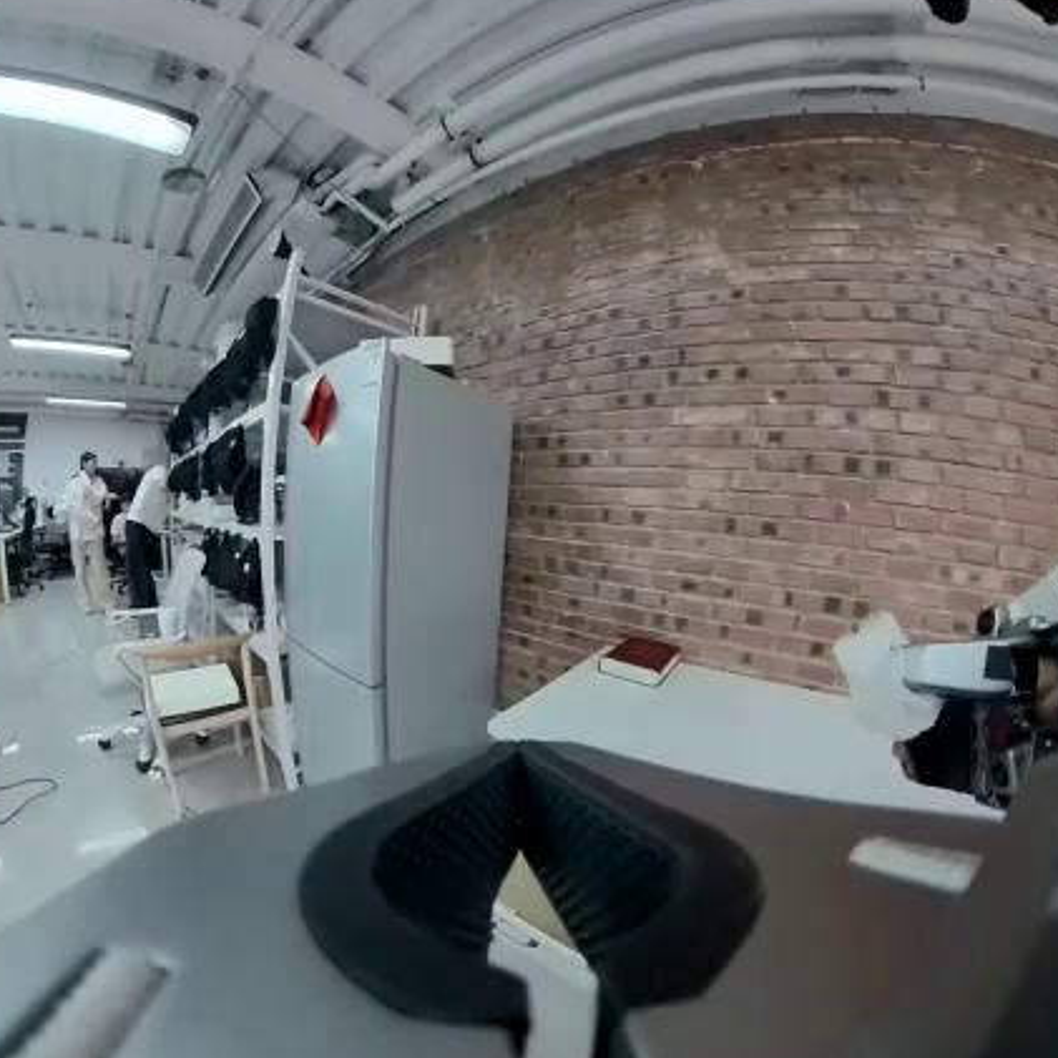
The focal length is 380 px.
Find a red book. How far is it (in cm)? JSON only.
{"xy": [642, 662], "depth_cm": 91.4}
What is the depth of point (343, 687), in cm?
97.0
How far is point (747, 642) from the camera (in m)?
0.93
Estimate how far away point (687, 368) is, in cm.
97.1
